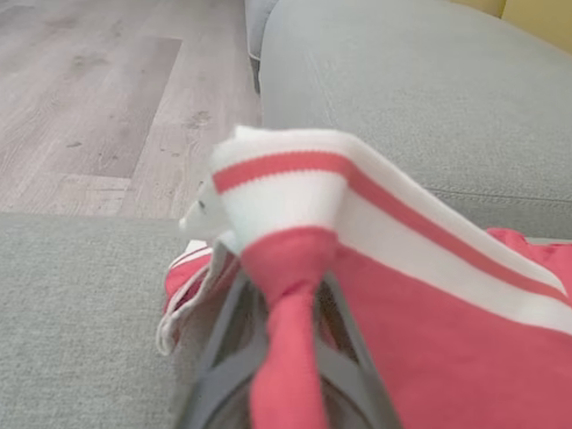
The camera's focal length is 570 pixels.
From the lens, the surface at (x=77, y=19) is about 2.3 m away.
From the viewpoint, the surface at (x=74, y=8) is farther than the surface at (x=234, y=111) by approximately 0.9 m.
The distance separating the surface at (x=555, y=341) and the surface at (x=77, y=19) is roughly 2.5 m.
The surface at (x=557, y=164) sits 0.6 m from the camera.
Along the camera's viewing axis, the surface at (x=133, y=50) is 2.0 m out.
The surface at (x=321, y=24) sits 1.0 m from the camera.
